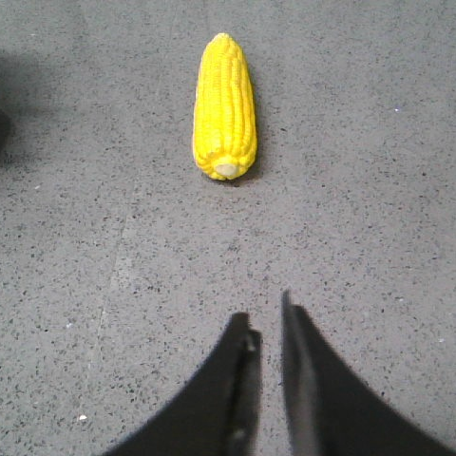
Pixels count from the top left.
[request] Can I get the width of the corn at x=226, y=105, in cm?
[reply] Around 5.2 centimeters, I'd say.
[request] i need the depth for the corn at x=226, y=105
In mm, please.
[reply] It's 377 millimeters away.
